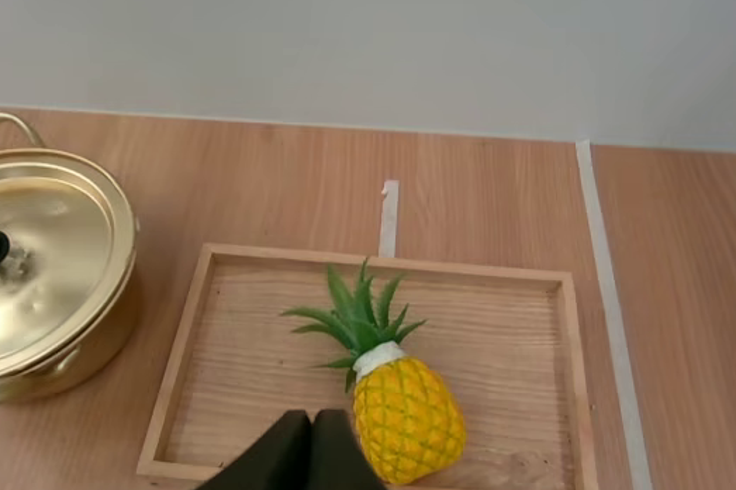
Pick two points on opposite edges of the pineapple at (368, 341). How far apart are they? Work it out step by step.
Real size ≈ 13.3 cm
Opposite edges: (328, 272), (442, 468)
Apparent size = √((442 − 328)² + (468 − 272)²) = 227 px
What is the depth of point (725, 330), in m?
0.390
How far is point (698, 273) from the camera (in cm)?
41.5
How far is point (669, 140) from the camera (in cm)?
47.7
